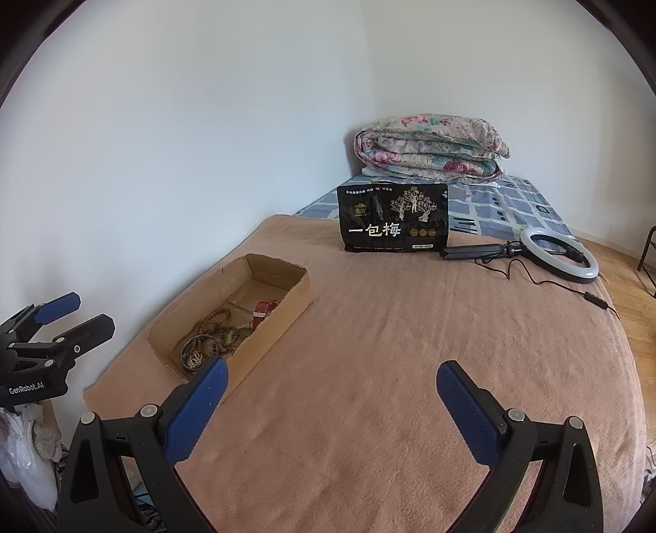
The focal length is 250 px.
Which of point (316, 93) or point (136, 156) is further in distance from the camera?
point (316, 93)

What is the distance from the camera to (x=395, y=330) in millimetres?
363

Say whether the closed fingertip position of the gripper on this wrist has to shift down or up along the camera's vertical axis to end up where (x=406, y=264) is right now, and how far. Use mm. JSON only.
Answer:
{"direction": "up", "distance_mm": 78}

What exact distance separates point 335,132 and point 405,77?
741 millimetres

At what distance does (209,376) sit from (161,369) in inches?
14.44

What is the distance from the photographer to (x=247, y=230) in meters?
0.703

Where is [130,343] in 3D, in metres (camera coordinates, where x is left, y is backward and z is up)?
(0.422, -0.401, -0.124)

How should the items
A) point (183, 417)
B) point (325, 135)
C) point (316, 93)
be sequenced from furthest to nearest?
1. point (325, 135)
2. point (316, 93)
3. point (183, 417)

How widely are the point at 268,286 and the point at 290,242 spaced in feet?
0.640

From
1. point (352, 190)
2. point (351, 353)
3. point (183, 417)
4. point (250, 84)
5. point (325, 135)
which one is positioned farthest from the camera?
point (325, 135)

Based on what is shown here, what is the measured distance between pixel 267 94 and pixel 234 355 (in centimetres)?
77.5

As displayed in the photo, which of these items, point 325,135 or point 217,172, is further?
point 325,135

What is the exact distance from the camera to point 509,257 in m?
0.470

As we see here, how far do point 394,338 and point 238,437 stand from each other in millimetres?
253

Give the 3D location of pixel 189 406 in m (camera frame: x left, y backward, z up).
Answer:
(0.050, -0.073, -0.044)

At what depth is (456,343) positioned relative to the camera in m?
0.323

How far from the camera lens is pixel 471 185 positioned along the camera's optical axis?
958 millimetres

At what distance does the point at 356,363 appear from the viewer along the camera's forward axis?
12.90 inches

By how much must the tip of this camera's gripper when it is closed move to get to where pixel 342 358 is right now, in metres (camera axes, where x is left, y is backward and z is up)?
(-0.016, -0.208, -0.065)

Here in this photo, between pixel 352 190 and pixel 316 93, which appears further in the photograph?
pixel 316 93

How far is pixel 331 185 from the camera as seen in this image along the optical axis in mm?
1082

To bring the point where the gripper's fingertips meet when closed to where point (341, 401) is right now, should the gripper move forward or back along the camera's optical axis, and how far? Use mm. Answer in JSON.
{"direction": "forward", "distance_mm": 155}

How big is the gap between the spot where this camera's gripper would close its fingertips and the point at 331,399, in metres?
0.189

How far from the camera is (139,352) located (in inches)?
14.95

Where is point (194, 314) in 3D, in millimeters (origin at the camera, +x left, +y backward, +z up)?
(244, -410, -54)

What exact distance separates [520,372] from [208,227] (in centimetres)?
70.7

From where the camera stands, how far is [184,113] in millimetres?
416
